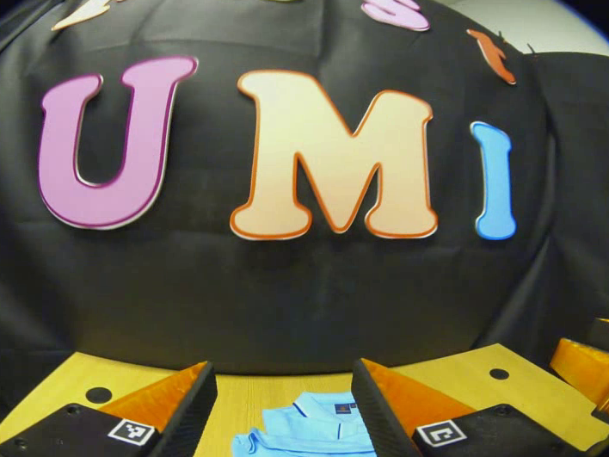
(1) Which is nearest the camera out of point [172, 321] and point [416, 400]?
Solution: Point [416, 400]
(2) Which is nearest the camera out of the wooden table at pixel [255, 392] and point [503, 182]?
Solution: The wooden table at pixel [255, 392]
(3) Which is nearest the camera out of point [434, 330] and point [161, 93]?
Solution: Point [161, 93]
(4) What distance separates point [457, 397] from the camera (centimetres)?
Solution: 36.9cm
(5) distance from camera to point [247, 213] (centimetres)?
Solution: 39.6cm
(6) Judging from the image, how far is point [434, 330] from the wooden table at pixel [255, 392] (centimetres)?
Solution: 39.3cm
